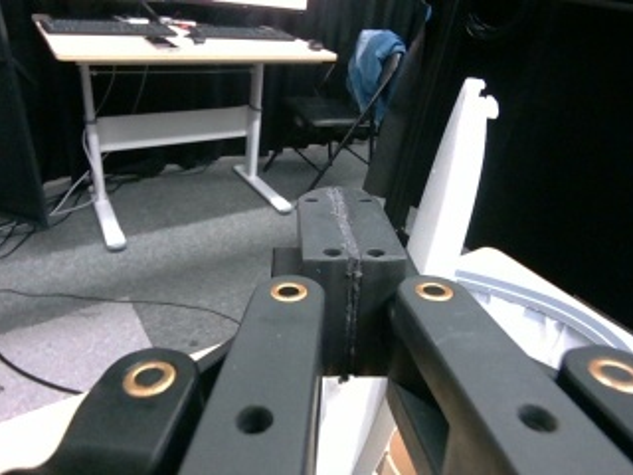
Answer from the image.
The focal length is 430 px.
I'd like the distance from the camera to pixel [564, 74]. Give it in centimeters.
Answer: Around 125.7 centimeters.
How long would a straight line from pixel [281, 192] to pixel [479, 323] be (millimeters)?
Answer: Around 2162 millimeters.
